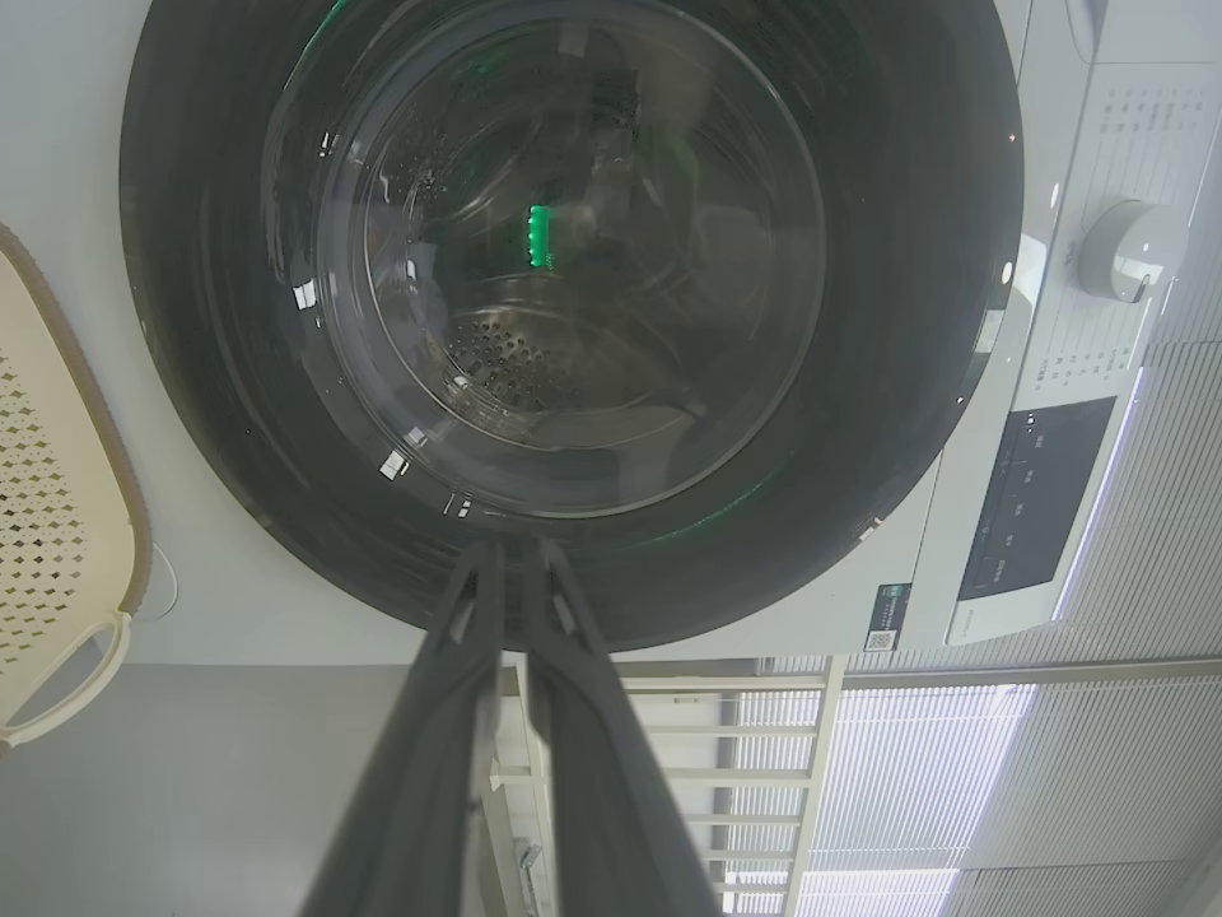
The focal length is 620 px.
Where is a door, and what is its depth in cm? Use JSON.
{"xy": [899, 256], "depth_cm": 34.9}
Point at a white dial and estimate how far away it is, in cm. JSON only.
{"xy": [1128, 248], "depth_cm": 37.6}
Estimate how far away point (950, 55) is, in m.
0.30
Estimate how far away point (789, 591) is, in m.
0.43
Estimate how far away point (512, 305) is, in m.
0.43
